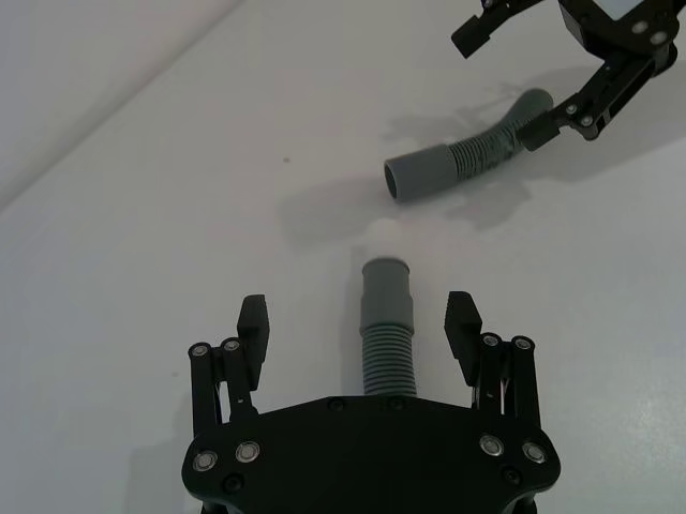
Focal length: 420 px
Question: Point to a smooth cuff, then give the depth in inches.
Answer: (386, 282), 8 in

